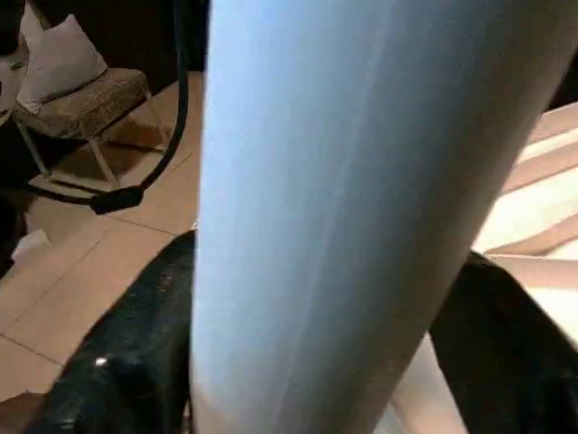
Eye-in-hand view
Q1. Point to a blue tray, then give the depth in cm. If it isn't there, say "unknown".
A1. unknown

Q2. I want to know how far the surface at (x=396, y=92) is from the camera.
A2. 3.9 cm

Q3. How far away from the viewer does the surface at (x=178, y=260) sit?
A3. 8.2 cm

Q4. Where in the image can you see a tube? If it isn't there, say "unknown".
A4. (x=365, y=182)

